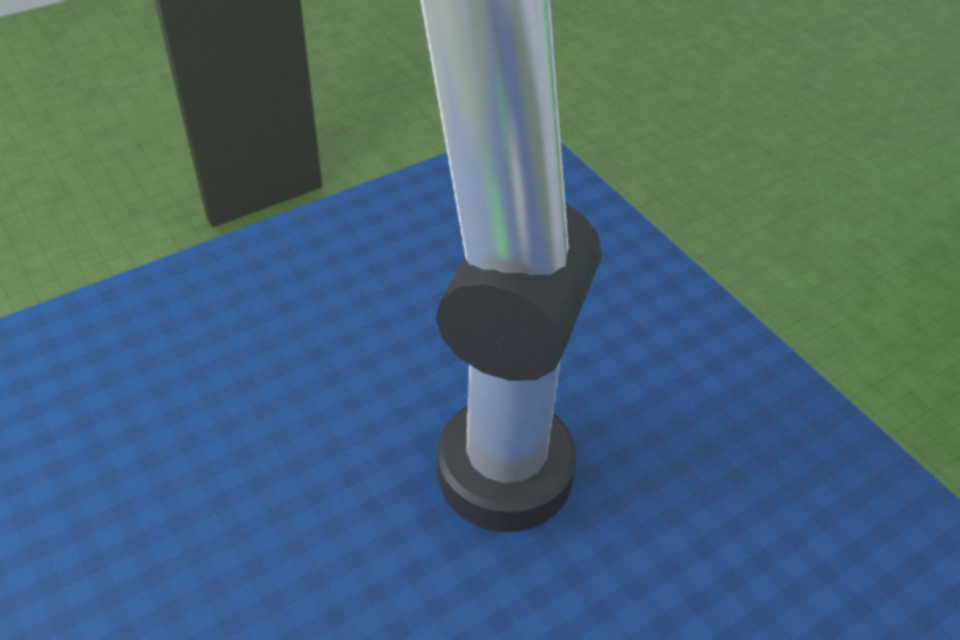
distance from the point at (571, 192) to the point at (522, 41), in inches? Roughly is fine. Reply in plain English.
Close to 20 inches.
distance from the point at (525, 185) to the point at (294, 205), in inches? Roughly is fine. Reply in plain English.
Close to 75 inches.
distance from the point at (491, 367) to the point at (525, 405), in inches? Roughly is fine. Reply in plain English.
Close to 2 inches.
